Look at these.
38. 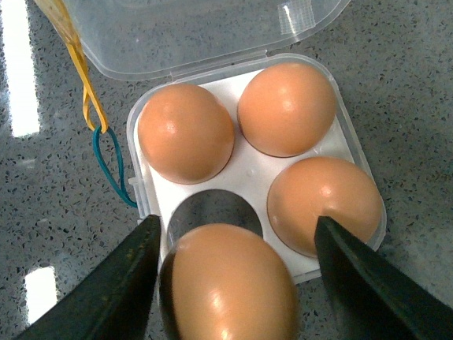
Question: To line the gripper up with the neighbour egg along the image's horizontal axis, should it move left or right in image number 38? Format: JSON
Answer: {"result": "right"}

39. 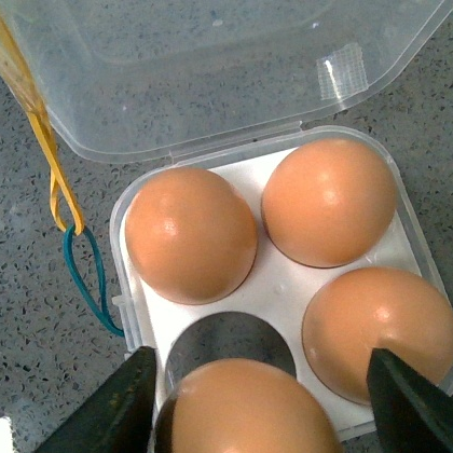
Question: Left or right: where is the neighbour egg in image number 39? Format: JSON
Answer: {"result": "right"}

